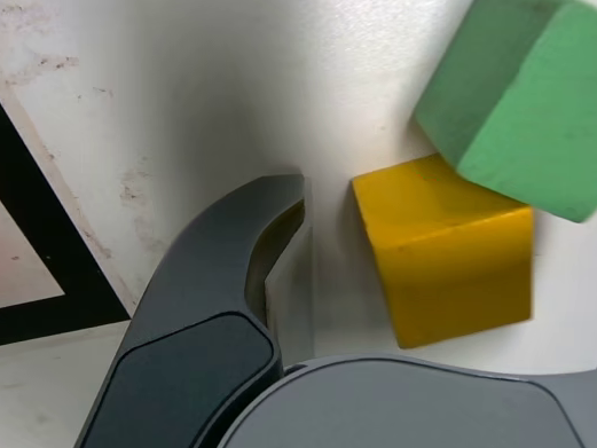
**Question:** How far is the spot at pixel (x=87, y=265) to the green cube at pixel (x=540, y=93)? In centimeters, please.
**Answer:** 14.8 centimeters

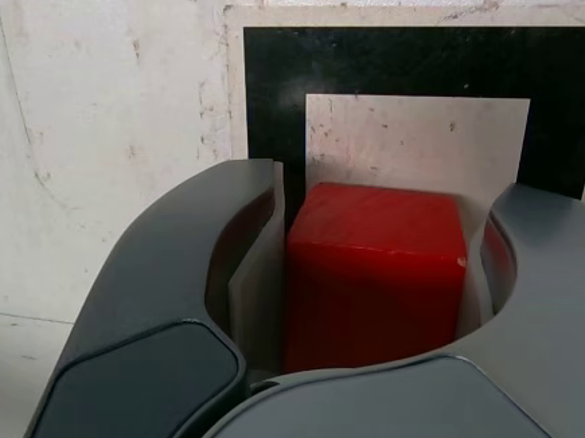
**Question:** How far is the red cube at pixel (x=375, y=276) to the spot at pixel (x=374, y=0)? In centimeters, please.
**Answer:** 7.2 centimeters

